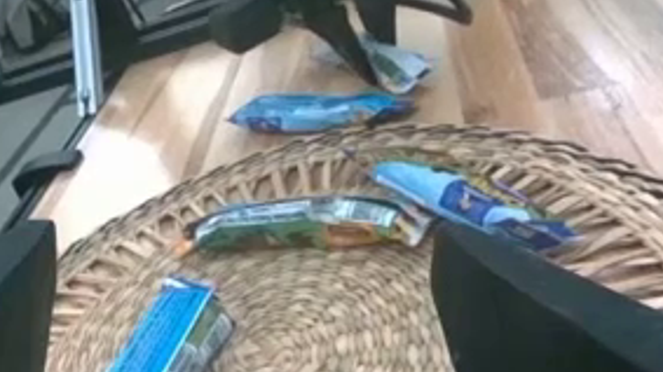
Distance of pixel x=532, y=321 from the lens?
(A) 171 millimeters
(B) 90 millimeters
B
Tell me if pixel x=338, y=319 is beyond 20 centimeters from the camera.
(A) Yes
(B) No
A
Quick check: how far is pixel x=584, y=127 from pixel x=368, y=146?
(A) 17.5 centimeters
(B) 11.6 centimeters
B
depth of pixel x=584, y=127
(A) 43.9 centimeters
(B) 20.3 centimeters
A
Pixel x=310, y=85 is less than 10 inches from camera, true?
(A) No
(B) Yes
A
